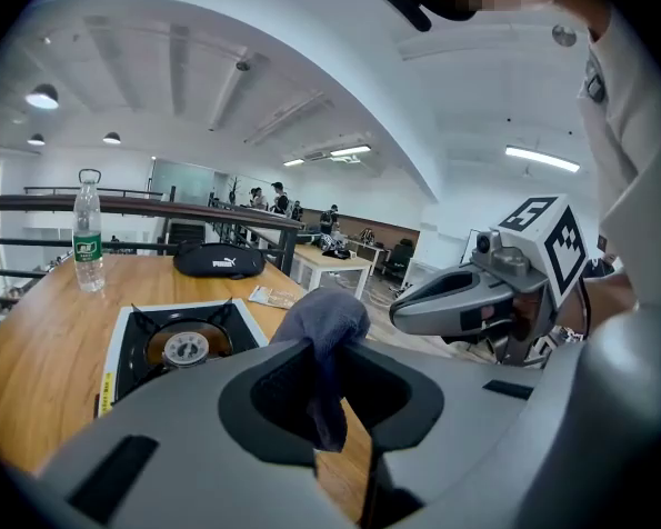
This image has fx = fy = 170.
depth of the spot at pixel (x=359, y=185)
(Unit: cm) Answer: 467.6 centimetres.
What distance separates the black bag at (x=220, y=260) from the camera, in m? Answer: 0.567 metres.
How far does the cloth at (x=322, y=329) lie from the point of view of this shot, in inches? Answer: 3.9 inches.
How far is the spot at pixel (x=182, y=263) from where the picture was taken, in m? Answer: 0.504 metres.
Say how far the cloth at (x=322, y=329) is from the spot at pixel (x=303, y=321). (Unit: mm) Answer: 15 millimetres.
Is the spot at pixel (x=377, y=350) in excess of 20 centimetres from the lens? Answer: No.
